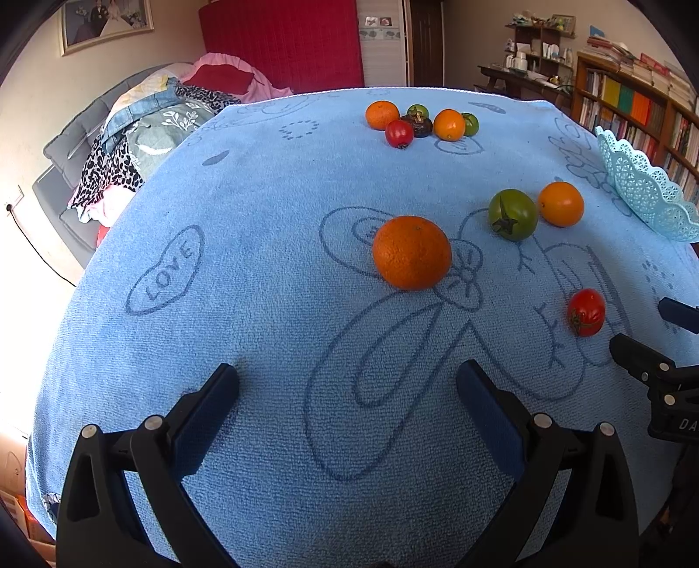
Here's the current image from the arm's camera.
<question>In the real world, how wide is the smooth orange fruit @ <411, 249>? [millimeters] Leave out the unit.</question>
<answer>39</answer>
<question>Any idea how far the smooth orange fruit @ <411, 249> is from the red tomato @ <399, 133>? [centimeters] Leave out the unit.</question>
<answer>17.5</answer>
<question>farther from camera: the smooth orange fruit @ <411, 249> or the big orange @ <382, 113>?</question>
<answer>big orange</answer>
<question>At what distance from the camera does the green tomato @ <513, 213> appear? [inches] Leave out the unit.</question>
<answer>5.5</answer>
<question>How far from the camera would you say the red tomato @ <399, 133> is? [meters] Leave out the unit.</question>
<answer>0.229</answer>
